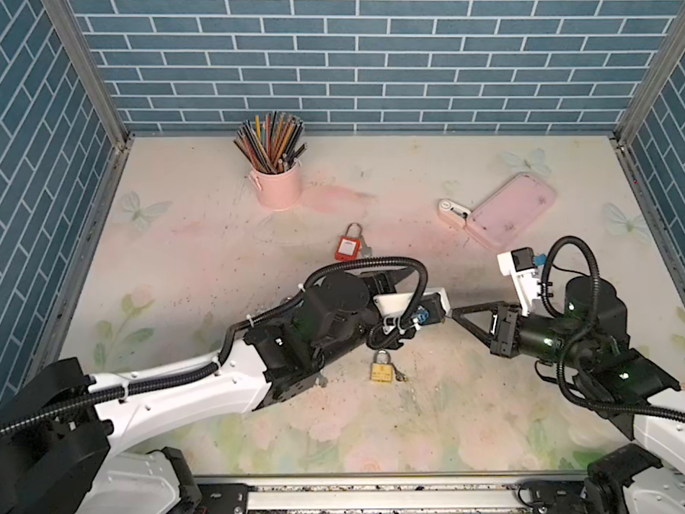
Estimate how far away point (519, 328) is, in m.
0.708
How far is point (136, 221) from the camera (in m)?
1.081
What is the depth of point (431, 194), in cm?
112.5
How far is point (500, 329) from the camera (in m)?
0.726
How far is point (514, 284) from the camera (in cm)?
72.6
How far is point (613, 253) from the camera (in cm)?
105.4
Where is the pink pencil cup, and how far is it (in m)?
(277, 191), 1.043 m
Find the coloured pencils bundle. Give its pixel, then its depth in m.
(272, 142), 1.054 m
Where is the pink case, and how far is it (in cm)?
(522, 198), 110.2 cm
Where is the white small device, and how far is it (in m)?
(445, 205), 1.080 m
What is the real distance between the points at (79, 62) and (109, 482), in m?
0.856
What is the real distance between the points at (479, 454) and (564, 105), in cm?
77.7
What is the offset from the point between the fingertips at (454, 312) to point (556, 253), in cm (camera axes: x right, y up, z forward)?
11.8, 9.9, -8.1
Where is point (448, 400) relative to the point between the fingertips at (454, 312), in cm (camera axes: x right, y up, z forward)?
0.4, -16.0, 7.7
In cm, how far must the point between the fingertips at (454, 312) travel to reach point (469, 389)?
18.0
